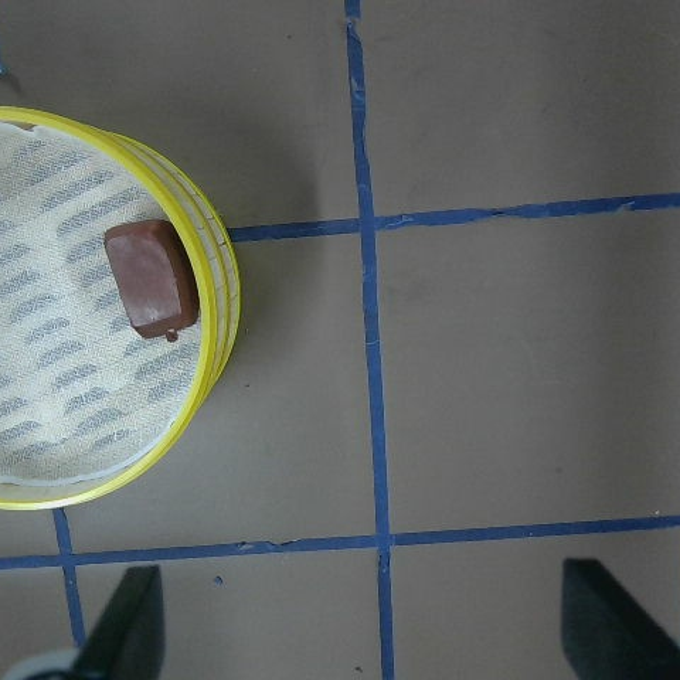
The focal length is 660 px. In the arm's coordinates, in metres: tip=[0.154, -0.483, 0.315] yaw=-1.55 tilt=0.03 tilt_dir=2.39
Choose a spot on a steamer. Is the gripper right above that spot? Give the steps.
Steamer: at (216, 305)
Going straight down, the gripper lands at: (334, 363)
Offset right in the picture ~ -0.067 m
Offset up in the picture ~ 0.051 m
Picture right, in the arm's axes = (cos(yaw), sin(yaw)) = (cos(-1.55), sin(-1.55)) = (0.021, -1.000)
Picture up, in the arm's axes = (-sin(yaw), cos(yaw)) = (1.000, 0.021)
Move = offset right * picture right + offset up * picture up = -0.067 * (0.021, -1.000) + 0.051 * (1.000, 0.021) = (0.050, 0.068) m
Target = tip + move = (0.154, -0.483) + (0.050, 0.068) = (0.204, -0.415) m
Distance to move = sqrt(0.050**2 + 0.068**2) = 0.084 m
Lined up (within 0.02 m)? 0.084 >= 0.02, so no
